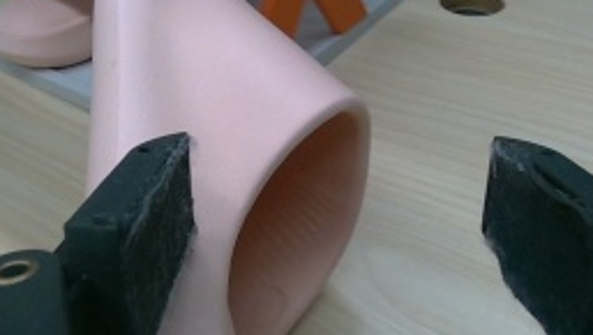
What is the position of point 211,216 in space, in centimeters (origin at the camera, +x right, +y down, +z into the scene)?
(-1.8, 1.0, 10.7)

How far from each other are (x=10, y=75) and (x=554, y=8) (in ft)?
1.313

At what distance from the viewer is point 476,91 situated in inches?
11.69

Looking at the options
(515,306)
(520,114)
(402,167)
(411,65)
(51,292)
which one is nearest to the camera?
(51,292)

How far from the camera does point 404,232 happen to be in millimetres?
222

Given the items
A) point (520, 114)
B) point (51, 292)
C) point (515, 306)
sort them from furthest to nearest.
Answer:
point (520, 114), point (515, 306), point (51, 292)

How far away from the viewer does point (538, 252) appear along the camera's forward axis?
0.085 meters

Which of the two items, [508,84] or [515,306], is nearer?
[515,306]

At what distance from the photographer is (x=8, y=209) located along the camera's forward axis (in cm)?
24.9

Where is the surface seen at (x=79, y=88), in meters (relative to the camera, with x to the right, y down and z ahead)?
(-0.135, -0.049, 0.308)

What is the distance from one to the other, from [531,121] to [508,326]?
13.0 cm

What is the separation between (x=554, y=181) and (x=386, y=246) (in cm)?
13.9

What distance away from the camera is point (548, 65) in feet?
1.019

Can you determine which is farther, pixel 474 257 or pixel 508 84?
pixel 508 84

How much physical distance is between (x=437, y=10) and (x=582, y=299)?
1.130ft

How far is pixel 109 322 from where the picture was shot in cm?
6.9

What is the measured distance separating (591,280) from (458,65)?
0.268m

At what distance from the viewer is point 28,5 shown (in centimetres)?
33.3

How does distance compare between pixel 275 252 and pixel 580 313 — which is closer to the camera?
pixel 580 313

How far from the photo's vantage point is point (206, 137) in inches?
5.23

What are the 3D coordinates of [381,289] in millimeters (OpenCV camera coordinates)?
(34, 48, 201)

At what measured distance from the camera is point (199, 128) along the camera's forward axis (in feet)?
0.451

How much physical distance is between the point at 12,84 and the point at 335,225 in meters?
0.270
